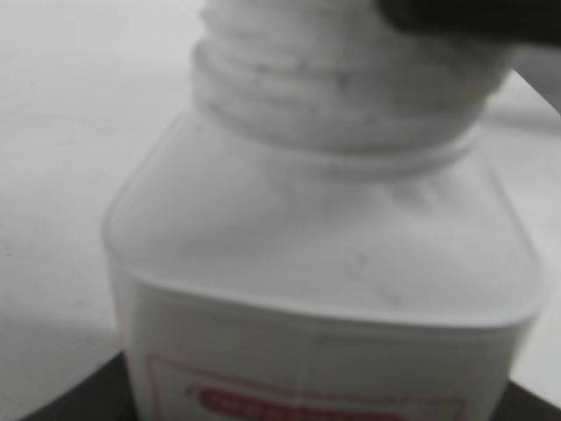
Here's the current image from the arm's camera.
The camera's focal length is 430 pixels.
**Question:** is the camera less than 14 centimeters away from the spot at pixel (553, 205)
**Answer:** Nope

**Question:** For this image, determine the depth of the spot at pixel (32, 395). Answer in cm. Just the number.
**Answer:** 12.6

**Question:** What depth would a depth sensor at the camera report for the spot at pixel (512, 125) in cm? Just the number.
**Answer:** 30.9

**Question:** Distance from camera to the spot at pixel (182, 39) minus distance to the spot at pixel (3, 217): what is it in cm? Just the number.
**Answer:** 20.9

**Question:** What's the 3D distance the spot at pixel (512, 125) to the spot at pixel (182, 39) in cm? Just the number.
**Answer:** 28.3

**Question:** Please tell me the depth of the spot at pixel (79, 173) as seen from the camera. Answer in cm. Just the number.
**Answer:** 21.5

**Question:** Please tell me the depth of the spot at pixel (110, 169) as seen from the camera. Answer in cm. Just the number.
**Answer:** 22.1

